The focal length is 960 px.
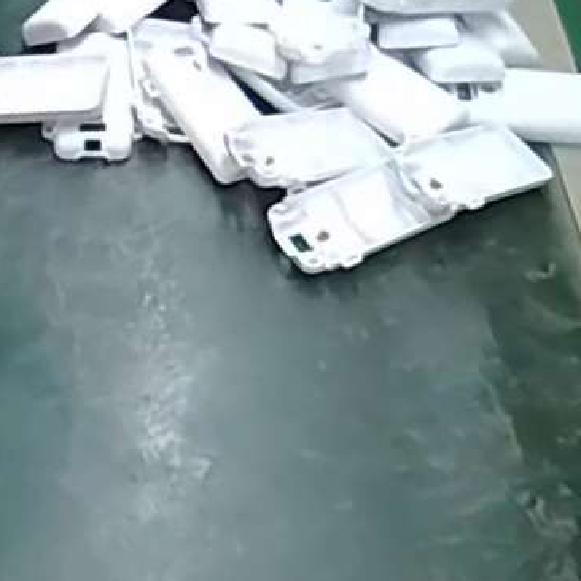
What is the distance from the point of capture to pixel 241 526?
1.286 ft

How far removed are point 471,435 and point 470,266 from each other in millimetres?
95

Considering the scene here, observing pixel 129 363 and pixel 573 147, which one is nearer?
pixel 129 363

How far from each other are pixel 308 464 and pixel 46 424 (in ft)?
0.37

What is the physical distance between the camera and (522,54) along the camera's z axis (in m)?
0.56

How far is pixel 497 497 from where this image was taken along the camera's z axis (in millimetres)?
413

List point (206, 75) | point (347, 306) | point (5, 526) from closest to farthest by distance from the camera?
point (5, 526)
point (347, 306)
point (206, 75)

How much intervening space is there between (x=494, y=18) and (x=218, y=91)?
0.17 meters

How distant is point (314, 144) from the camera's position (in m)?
0.50

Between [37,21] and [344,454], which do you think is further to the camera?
[37,21]

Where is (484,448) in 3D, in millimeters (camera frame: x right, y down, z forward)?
(83, 67, 427)

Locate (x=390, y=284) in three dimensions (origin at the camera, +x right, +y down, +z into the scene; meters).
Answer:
(0.049, -0.004, 0.478)

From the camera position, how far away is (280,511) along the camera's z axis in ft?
1.31

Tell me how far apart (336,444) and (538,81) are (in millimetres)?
256

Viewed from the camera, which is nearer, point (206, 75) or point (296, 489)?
point (296, 489)

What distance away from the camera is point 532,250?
0.50 metres

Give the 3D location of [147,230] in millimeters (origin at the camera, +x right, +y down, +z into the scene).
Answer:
(-72, -30, 476)

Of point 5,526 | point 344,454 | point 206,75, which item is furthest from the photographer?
point 206,75

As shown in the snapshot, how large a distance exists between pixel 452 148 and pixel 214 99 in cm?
13.1

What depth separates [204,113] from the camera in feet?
1.67

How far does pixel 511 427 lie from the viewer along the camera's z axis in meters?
0.43

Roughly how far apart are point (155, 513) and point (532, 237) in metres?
0.24

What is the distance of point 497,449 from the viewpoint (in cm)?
42.7
